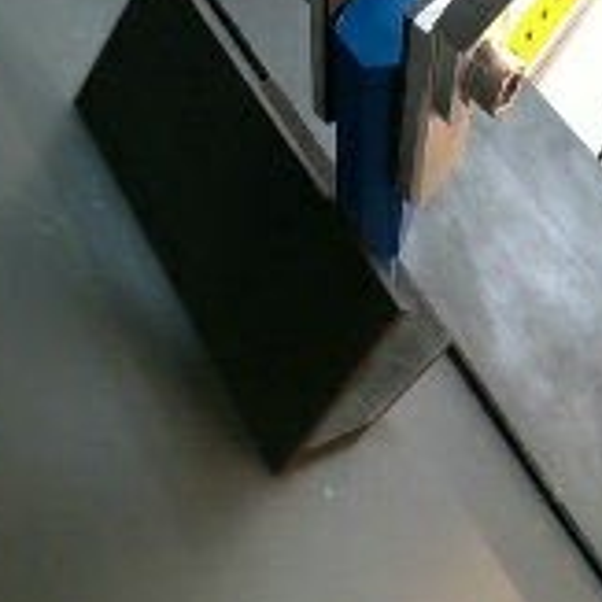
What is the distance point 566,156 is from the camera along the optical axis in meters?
0.438

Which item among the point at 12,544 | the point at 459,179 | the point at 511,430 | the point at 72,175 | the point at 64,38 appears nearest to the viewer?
the point at 12,544

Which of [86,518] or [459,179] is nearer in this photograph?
[86,518]

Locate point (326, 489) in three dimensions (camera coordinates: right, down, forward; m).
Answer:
(0.008, 0.041, 0.173)

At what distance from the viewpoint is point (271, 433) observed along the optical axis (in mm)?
159

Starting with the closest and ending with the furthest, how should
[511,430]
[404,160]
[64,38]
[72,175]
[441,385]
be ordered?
[404,160] < [72,175] < [64,38] < [441,385] < [511,430]

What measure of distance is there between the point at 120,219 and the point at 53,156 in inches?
0.88

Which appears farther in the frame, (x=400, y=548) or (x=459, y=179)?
(x=459, y=179)

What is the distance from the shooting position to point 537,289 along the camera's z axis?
0.387 m

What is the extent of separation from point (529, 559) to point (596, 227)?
0.231 metres

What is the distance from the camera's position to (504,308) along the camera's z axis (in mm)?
379

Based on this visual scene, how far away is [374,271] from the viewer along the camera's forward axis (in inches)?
5.70

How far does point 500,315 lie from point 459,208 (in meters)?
0.067

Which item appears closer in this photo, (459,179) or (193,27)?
(193,27)

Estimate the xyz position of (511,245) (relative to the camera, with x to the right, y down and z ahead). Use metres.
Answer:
(0.149, -0.029, 0.399)

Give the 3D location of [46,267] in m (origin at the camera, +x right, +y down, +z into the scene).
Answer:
(-0.059, -0.006, 0.139)

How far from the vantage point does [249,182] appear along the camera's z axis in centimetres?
16.4

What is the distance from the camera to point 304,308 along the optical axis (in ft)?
0.508

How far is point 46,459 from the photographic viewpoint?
0.110 meters

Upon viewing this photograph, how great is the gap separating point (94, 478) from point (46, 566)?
1.8 cm

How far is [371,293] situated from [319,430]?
40 millimetres

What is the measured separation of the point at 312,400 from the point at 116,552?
0.194 feet

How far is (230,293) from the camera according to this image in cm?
16.6
